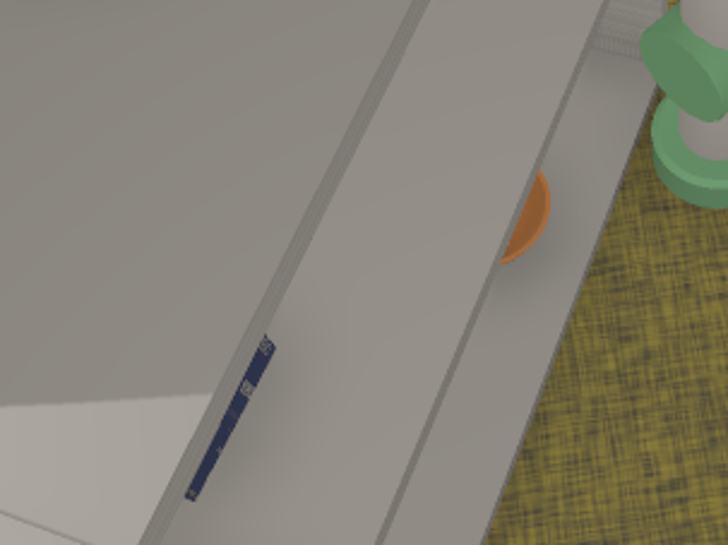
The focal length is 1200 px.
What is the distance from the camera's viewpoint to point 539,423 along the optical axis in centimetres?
70.7

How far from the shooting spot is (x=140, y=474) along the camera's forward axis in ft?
1.070

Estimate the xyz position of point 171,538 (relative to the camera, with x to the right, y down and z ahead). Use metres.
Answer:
(-0.074, 0.107, 0.519)

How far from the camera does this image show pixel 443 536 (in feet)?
2.239

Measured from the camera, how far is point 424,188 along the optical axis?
558 mm

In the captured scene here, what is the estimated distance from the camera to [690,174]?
710 mm

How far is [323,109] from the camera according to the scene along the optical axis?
360 millimetres

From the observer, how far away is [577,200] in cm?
74.7

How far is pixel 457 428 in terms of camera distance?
70.6 cm

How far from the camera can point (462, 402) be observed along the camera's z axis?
0.711m

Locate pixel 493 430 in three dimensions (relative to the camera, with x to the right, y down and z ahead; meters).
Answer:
(0.076, 0.092, 0.700)
